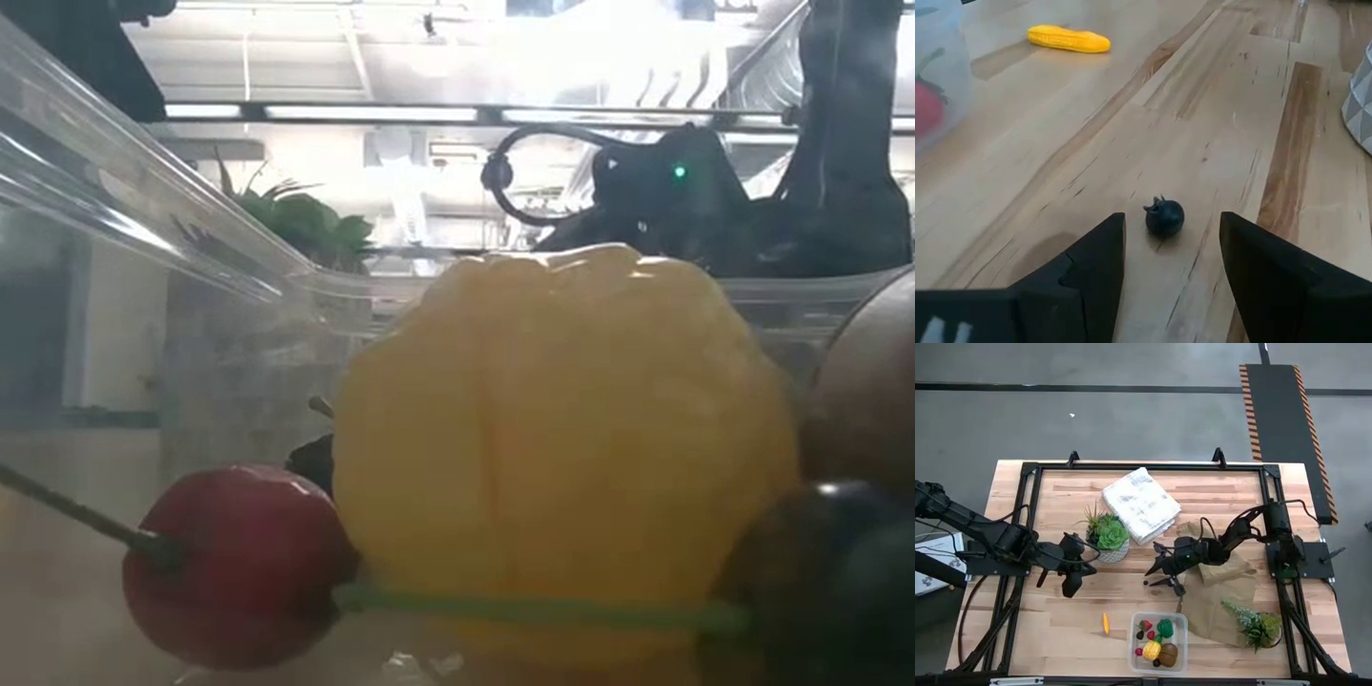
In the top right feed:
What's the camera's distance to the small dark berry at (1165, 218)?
about 11.4 cm

